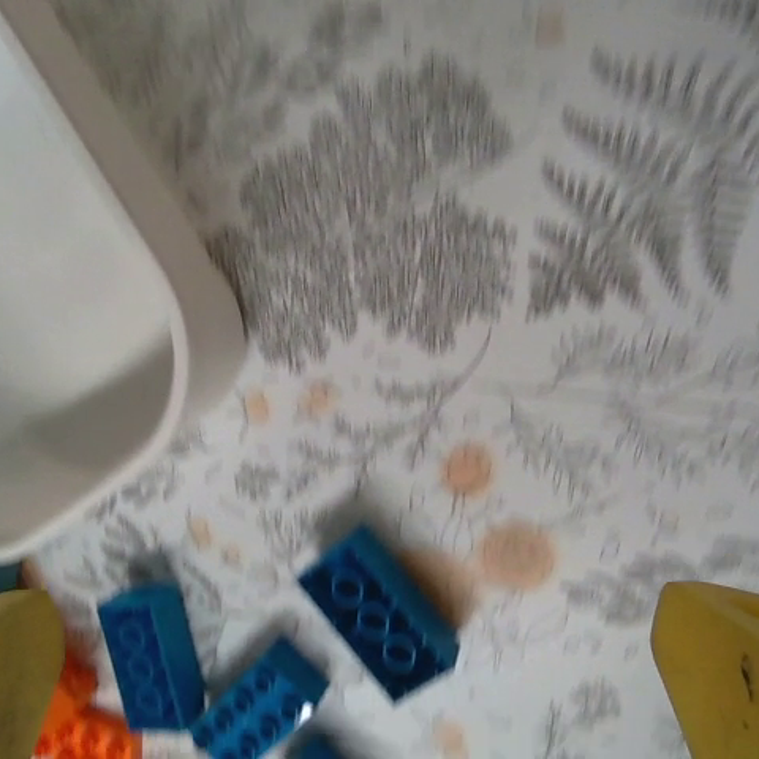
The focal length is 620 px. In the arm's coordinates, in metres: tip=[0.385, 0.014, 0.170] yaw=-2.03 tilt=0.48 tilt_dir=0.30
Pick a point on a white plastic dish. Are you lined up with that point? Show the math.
White plastic dish: pixel (40, 317)
Spot straight below the gripper: (486, 432)
Error right in the image ≈ -0.209 m
Error up in the image ≈ 0.048 m
Image right, in the arm's axes = (cos(yaw), sin(yaw)) = (cos(-2.03), sin(-2.03)) = (-0.443, -0.896)
Image up, in the arm's axes = (-sin(yaw), cos(yaw)) = (0.896, -0.443)
Move = error right * image right + error up * image up = -0.209 * (-0.443, -0.896) + 0.048 * (0.896, -0.443) = (0.136, 0.166) m
New position = tip + move = (0.385, 0.014) + (0.136, 0.166) = (0.521, 0.180) m
Length of the move = sqrt(0.136^2 + 0.166^2) = 0.215 m
Lined up (within 0.02 m)? 0.215 >= 0.02, so no
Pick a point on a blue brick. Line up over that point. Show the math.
Blue brick: pixel (146, 628)
Spot straight below the gripper: (486, 432)
Error right in the image ≈ -0.150 m
Error up in the image ≈ -0.094 m
Image right, in the arm's axes = (cos(yaw), sin(yaw)) = (cos(-2.03), sin(-2.03)) = (-0.443, -0.896)
Image up, in the arm's axes = (-sin(yaw), cos(yaw)) = (0.896, -0.443)
Move = error right * image right + error up * image up = -0.150 * (-0.443, -0.896) + (-0.094) * (0.896, -0.443) = (-0.018, 0.176) m
New position = tip + move = (0.385, 0.014) + (-0.018, 0.176) = (0.367, 0.190) m
Length of the move = sqrt((-0.018)^2 + 0.176^2) = 0.177 m
Lined up to begin with (within 0.02 m)? 0.177 >= 0.02, so no
